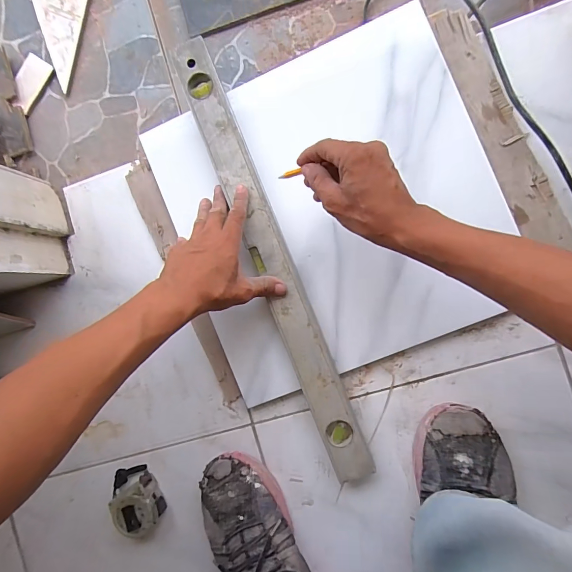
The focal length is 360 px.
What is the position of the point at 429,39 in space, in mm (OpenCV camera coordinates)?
(175, -301, 444)

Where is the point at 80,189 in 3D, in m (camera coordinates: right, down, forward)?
(-0.296, -0.139, 0.522)

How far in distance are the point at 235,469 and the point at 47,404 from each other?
0.28 metres

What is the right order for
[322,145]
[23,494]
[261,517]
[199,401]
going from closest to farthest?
[23,494] → [322,145] → [261,517] → [199,401]

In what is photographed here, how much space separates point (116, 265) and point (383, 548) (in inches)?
20.60

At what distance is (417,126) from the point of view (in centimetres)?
44.8

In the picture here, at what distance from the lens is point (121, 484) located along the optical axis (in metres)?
0.51

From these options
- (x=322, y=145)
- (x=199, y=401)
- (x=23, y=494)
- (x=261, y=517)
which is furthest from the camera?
(x=199, y=401)

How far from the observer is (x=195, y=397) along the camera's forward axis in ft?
1.67

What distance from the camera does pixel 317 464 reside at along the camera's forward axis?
481 millimetres

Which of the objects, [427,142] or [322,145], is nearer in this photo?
[322,145]

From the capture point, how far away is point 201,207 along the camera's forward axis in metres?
0.47

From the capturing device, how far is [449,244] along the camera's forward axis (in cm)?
29.9

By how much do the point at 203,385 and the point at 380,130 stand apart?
16.16 inches

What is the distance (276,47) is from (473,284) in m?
0.48

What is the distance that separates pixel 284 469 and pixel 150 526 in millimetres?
194

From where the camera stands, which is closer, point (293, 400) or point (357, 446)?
point (357, 446)

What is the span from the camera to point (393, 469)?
0.47 meters

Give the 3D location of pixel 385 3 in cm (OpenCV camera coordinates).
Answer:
(14.9, -42.2, 54.1)

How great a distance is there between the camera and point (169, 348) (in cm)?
50.8

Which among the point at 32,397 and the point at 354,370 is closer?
the point at 32,397

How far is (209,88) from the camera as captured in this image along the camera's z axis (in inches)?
18.44

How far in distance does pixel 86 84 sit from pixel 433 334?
0.67 m
